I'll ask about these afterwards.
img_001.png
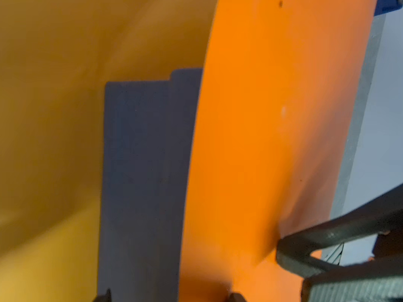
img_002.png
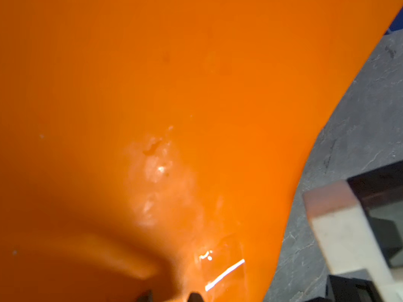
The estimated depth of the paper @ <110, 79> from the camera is 0.059 metres.
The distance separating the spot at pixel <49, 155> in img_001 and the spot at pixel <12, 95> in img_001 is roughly 0.027 metres.
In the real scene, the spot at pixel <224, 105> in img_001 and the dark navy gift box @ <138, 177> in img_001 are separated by 0.052 metres, point to point.
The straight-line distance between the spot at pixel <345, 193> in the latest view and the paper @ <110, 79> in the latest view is 0.104 metres.
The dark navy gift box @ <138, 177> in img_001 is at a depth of 0.105 metres.
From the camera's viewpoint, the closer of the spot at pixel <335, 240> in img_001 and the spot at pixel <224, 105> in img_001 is the spot at pixel <224, 105> in img_001.
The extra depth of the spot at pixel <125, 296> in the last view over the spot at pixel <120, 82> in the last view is 0.022 metres.
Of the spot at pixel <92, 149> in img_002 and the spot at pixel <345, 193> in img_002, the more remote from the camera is the spot at pixel <345, 193> in img_002.
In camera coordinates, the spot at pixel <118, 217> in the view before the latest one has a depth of 0.118 metres.
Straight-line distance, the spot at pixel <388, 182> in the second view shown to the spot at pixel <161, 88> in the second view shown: 0.097 metres.
